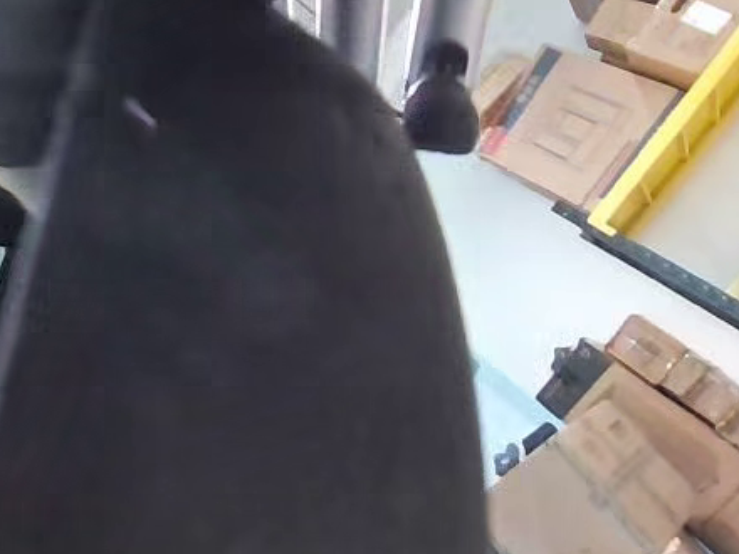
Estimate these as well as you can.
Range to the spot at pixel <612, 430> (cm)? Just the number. 136
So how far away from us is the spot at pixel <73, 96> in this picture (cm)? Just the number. 6
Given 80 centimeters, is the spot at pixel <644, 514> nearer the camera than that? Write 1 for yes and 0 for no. 0
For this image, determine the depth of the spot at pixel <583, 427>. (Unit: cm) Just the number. 132
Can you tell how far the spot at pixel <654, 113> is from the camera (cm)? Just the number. 154
